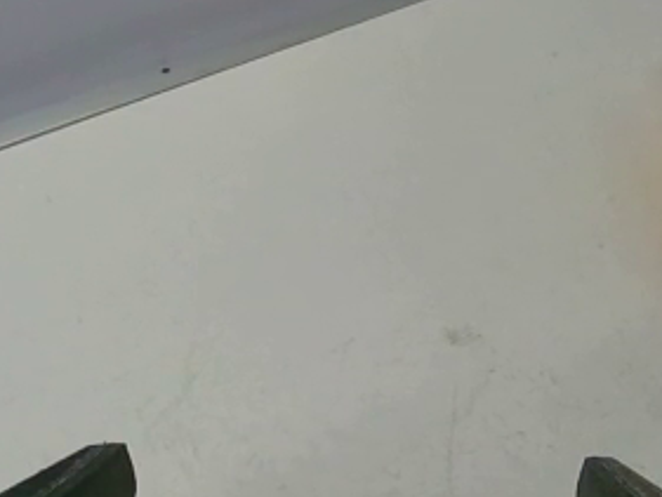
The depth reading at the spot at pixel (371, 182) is 582 millimeters.
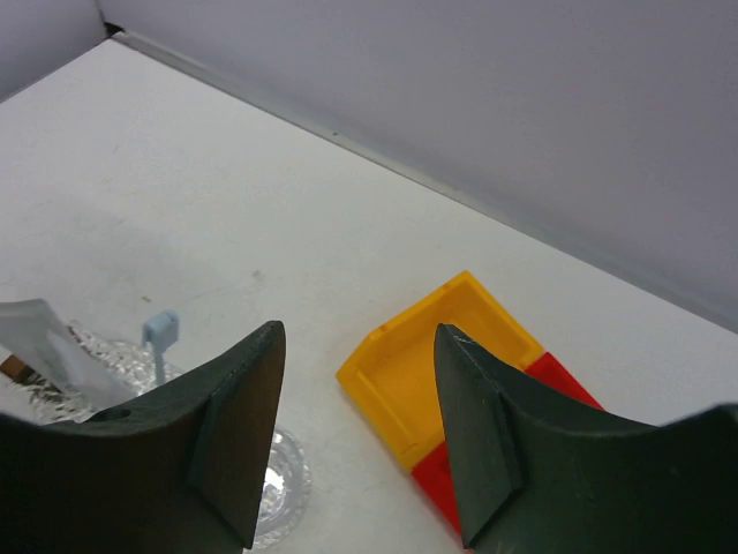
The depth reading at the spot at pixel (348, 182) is 658 millimeters.
